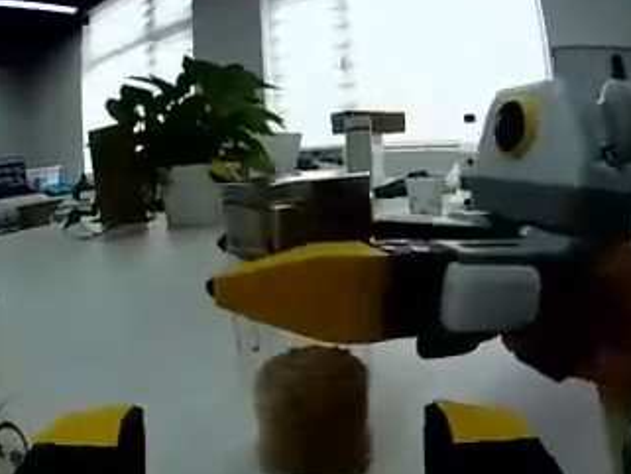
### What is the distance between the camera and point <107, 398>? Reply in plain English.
Point <107, 398> sits 210 millimetres from the camera.

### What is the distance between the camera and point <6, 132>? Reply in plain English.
Point <6, 132> sits 3828 millimetres from the camera.

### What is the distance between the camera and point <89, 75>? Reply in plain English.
Point <89, 75> sits 3459 millimetres from the camera.

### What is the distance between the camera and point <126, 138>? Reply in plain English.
Point <126, 138> sits 886 millimetres from the camera.

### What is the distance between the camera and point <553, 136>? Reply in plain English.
Point <553, 136> sits 139 millimetres from the camera.

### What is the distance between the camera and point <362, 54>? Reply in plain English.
Point <362, 54> sits 2213 millimetres from the camera.

